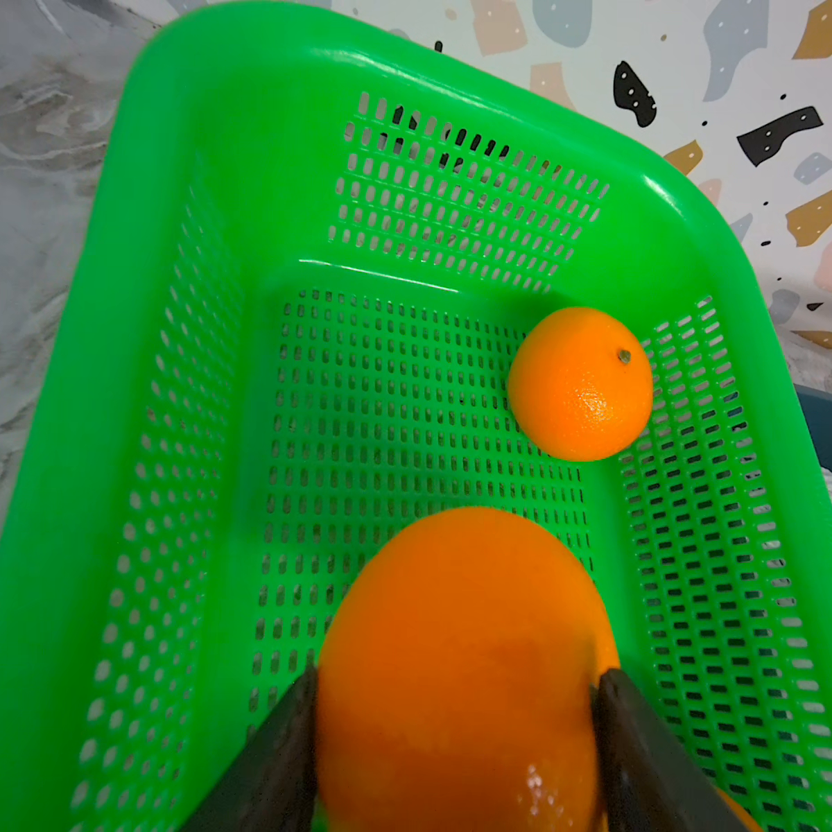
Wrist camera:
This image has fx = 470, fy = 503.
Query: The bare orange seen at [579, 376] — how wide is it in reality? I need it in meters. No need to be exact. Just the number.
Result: 0.07
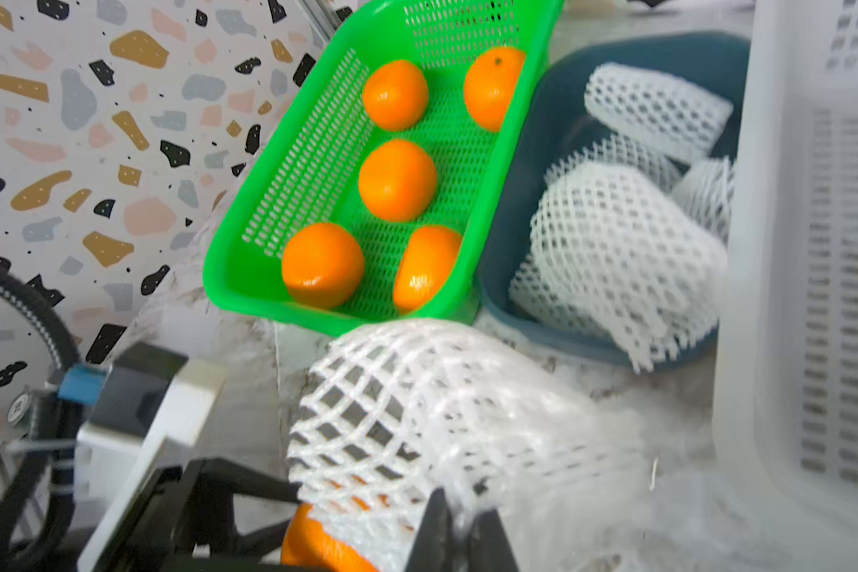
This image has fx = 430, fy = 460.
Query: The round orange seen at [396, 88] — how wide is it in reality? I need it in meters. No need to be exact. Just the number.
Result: 0.07
